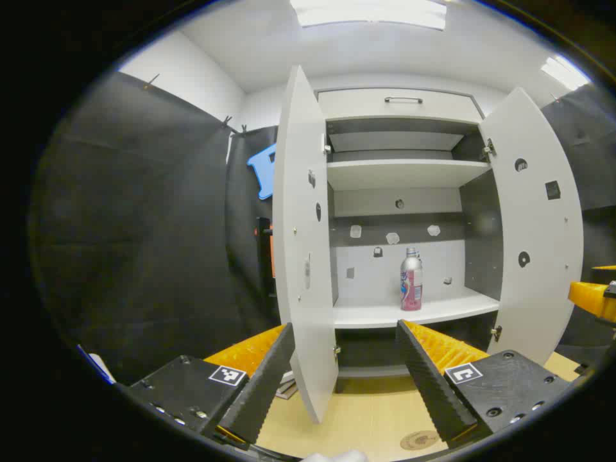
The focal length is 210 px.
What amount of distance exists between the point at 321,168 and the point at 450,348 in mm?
415

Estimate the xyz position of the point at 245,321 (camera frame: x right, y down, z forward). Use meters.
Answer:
(-0.367, 0.555, 0.996)

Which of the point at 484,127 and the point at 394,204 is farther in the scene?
the point at 394,204

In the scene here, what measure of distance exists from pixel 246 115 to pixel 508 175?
6.203 ft

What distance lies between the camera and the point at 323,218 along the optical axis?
1.355 ft

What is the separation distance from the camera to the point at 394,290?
65.1cm

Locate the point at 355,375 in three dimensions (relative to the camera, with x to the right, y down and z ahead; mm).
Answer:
(104, 450, 421)

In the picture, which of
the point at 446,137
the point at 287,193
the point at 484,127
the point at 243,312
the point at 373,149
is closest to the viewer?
the point at 287,193

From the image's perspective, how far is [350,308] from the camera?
546mm

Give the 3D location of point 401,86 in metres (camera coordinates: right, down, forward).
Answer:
(0.249, -0.502, 0.424)

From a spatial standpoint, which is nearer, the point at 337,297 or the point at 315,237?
the point at 315,237

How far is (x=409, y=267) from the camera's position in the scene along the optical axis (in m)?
0.465

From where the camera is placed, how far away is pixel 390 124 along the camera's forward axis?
47.3cm

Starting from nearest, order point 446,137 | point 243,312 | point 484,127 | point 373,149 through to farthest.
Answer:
point 484,127
point 446,137
point 373,149
point 243,312

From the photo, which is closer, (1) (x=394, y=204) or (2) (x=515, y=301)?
(2) (x=515, y=301)

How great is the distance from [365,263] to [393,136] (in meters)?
0.498

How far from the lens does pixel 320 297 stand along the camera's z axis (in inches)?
13.35

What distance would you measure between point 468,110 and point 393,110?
0.248 meters

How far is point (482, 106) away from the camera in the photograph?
3.079 feet

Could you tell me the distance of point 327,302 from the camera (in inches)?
15.39

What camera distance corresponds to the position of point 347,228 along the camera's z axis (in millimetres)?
706

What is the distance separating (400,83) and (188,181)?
1.799m

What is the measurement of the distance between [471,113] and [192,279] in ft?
3.965
